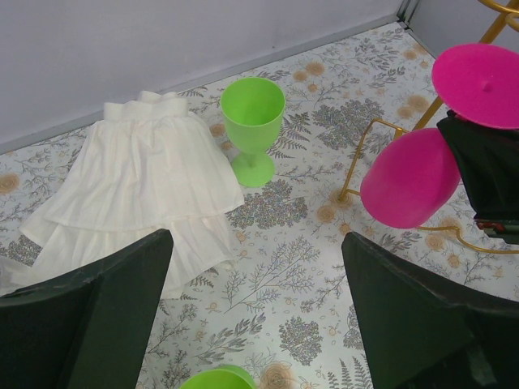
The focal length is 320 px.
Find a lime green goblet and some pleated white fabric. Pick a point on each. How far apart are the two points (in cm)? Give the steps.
Lime green goblet: pixel (253, 100), depth ≈ 44.2 cm
Pleated white fabric: pixel (150, 170), depth ≈ 47.5 cm
Gap in the image plane ≈ 18.3 cm
Depth gap = 47.5 - 44.2 = 3.3 cm
Distance = √(gap in the image plane² + depth gap²) = √(18.3² + 3.3²) = 18.6 cm
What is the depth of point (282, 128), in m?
0.589
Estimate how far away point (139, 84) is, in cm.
60.6
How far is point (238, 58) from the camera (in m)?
0.667
